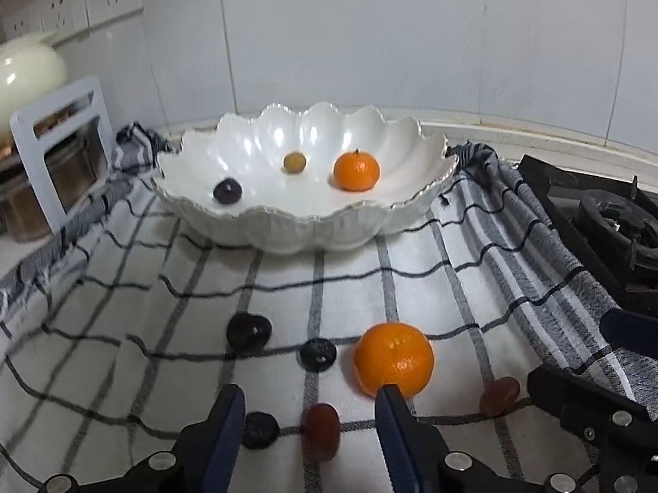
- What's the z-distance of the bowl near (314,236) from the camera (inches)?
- 9.7 inches.
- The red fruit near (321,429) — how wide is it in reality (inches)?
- 0.8 inches.
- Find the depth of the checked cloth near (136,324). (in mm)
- 242 millimeters.
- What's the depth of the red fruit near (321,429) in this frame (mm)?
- 177 millimeters.
